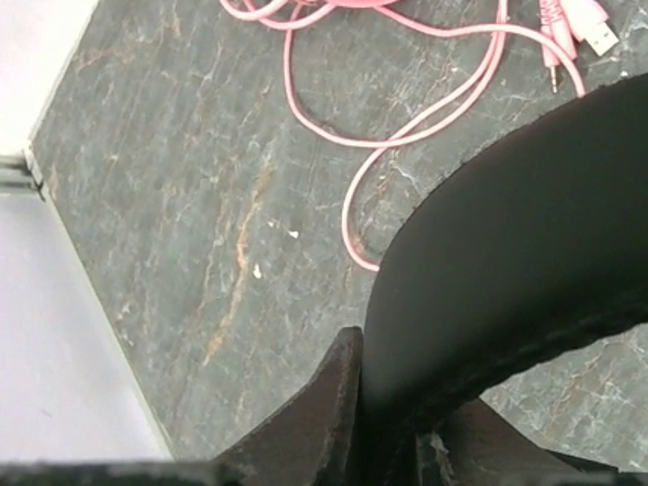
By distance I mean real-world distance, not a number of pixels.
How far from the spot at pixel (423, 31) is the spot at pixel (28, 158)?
about 20.8 in
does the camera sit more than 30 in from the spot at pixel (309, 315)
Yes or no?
no
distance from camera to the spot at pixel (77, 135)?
about 26.0 in
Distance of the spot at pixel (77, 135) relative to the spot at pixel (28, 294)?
about 6.7 in
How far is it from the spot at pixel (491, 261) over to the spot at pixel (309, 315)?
about 15.2 in
